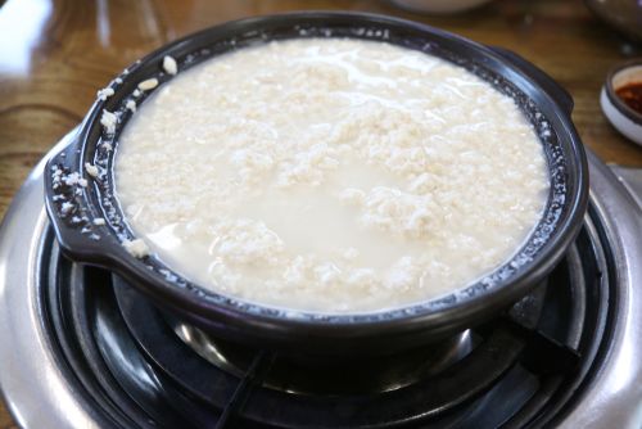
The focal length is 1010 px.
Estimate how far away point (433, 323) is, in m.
0.42
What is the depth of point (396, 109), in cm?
56.2
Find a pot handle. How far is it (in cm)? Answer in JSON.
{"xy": [73, 203], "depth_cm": 45.9}
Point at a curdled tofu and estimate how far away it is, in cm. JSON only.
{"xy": [330, 174], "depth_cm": 52.0}
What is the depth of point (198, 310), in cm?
42.2
